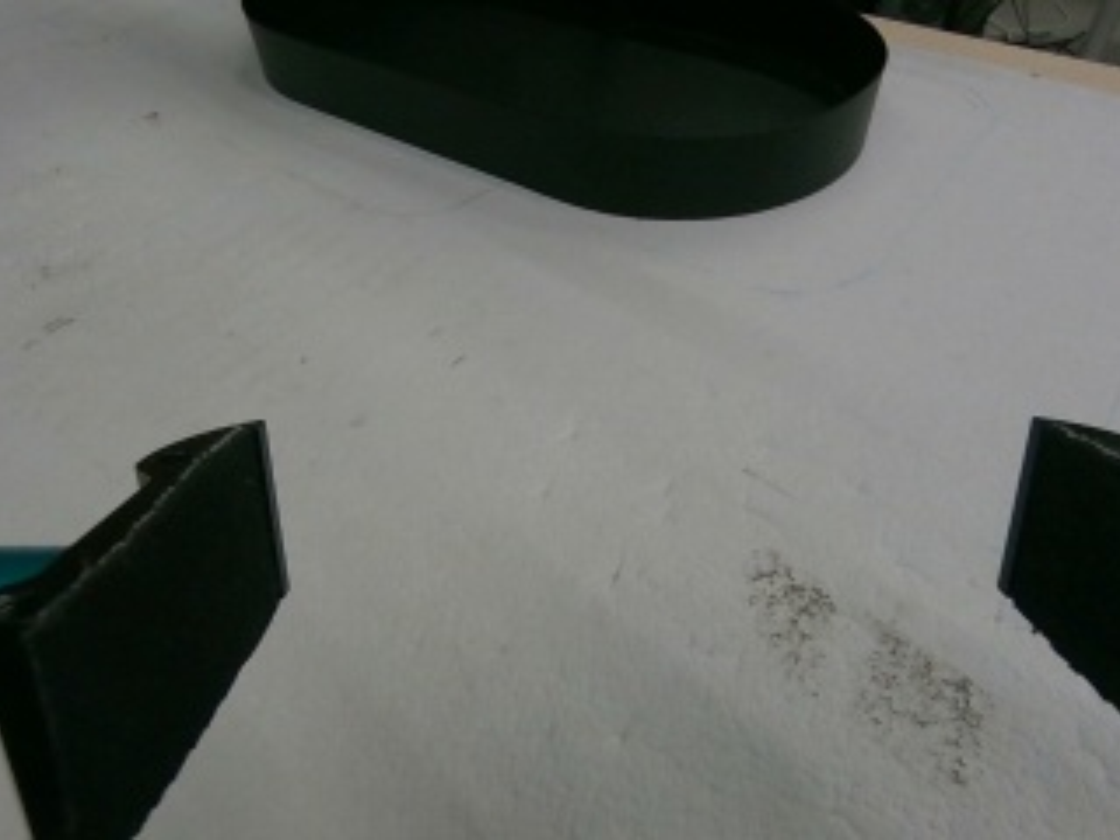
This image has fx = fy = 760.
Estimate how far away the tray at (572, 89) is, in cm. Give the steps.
Real size: about 21.9 cm
Opposite edges: (320, 110), (873, 110)
Apparent size = 873 - 320 = 553 px
Distance from the camera = focal length * real size / apparent size = 760 * 21.9 / 553 = 30.1 cm
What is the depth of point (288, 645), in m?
0.15
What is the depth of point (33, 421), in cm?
20.1
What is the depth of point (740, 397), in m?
0.20
